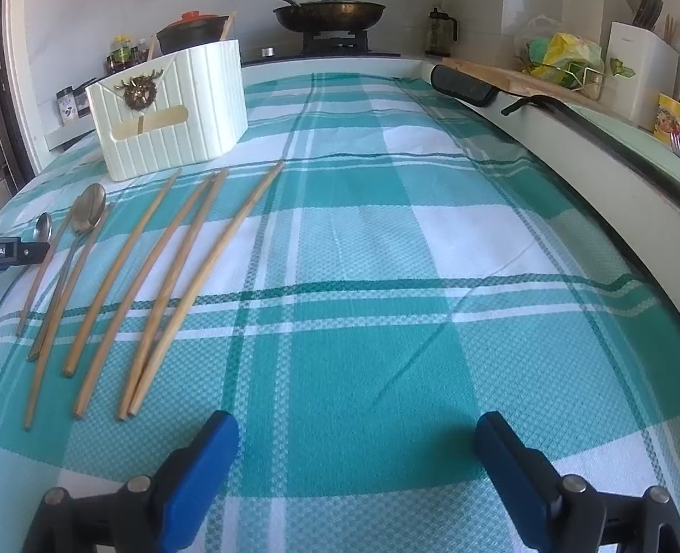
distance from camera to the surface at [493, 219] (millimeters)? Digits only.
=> 209
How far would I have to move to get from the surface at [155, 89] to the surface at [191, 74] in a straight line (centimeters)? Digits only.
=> 4.0
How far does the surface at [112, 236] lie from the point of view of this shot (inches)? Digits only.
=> 8.7
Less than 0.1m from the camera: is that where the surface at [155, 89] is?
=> No.
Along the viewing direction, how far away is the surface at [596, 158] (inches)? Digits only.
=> 7.6
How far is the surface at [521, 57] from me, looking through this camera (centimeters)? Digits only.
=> 62.5
